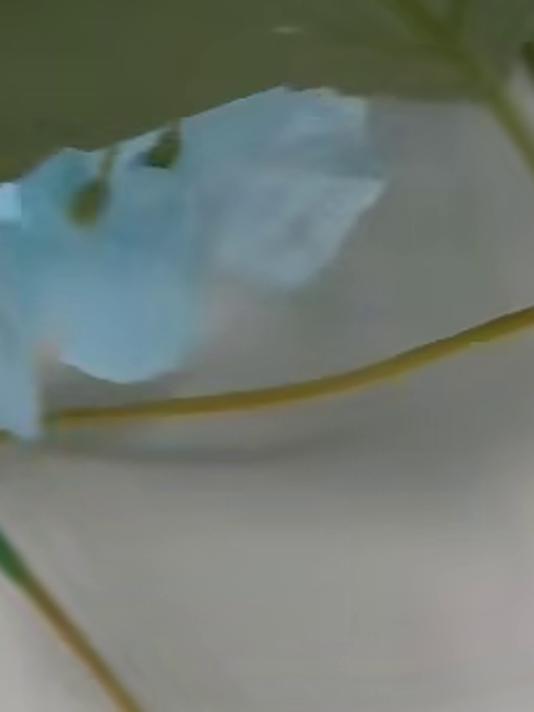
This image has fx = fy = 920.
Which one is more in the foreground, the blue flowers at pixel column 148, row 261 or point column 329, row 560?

The blue flowers at pixel column 148, row 261.

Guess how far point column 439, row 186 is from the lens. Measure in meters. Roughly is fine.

0.16m.

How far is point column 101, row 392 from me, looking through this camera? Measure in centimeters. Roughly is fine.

18cm.

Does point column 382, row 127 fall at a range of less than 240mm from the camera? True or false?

True.

